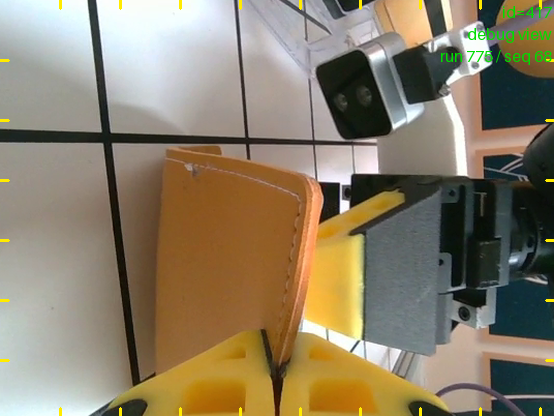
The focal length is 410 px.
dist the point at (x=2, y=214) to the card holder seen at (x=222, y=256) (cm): 6.8
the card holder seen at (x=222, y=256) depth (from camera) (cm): 11.4
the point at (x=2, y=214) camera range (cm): 11.9
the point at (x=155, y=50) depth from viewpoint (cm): 17.6
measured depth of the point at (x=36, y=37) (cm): 12.9
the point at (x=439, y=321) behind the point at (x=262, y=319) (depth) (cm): 6.3
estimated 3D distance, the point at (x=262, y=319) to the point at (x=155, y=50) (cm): 13.5
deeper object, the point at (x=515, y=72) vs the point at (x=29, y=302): point at (x=515, y=72)
